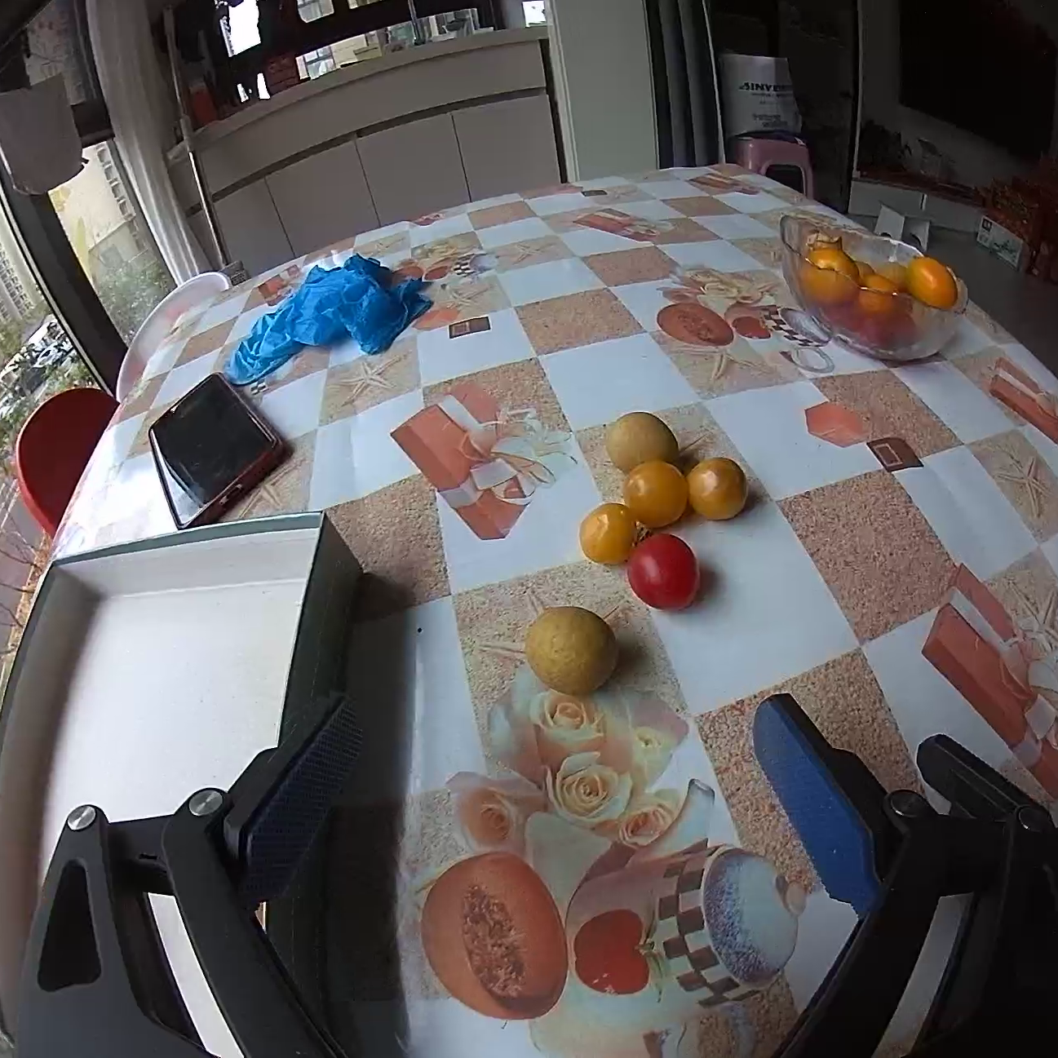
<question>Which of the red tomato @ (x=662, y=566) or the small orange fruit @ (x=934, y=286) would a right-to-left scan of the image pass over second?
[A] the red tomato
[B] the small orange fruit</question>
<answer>A</answer>
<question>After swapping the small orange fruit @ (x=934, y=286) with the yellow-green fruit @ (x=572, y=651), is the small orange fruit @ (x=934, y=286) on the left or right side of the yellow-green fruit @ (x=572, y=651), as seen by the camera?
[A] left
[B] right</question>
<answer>A</answer>
